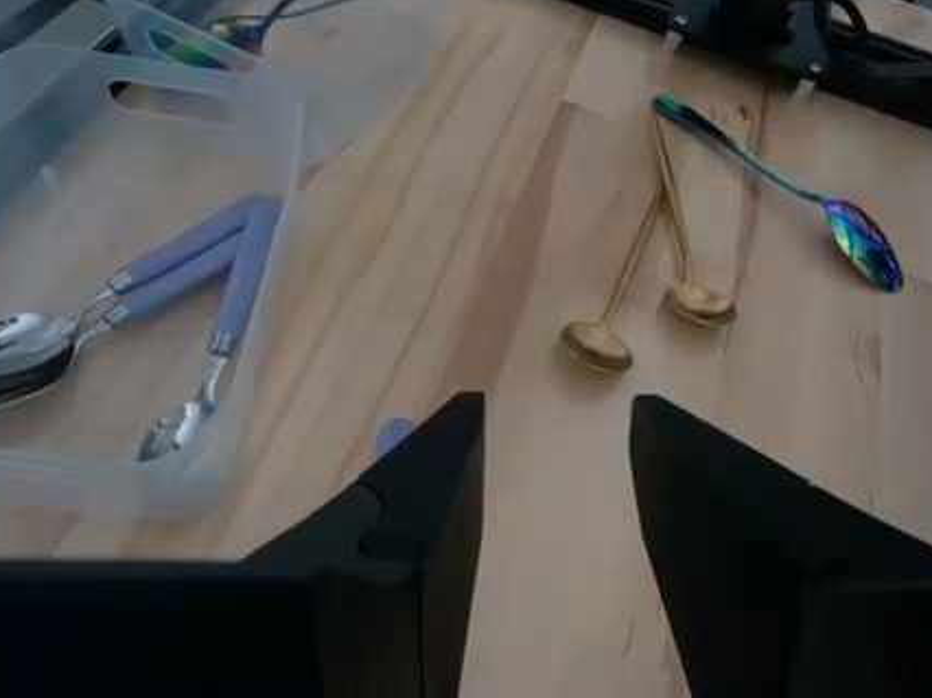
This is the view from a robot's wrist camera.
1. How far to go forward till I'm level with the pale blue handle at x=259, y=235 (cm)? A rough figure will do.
About 26 cm.
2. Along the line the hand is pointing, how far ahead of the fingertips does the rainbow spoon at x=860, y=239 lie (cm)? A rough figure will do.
About 34 cm.
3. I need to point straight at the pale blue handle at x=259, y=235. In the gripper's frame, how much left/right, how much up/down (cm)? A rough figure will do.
Left by 14 cm and down by 3 cm.
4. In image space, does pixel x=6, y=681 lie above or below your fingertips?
Below.
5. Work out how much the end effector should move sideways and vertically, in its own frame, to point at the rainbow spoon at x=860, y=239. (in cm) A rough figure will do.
Right by 21 cm and down by 5 cm.
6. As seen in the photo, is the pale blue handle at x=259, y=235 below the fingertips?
No.
